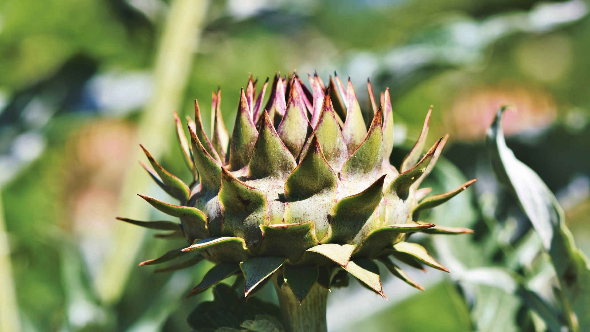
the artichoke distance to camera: 23.3 cm
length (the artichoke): 9.5 cm
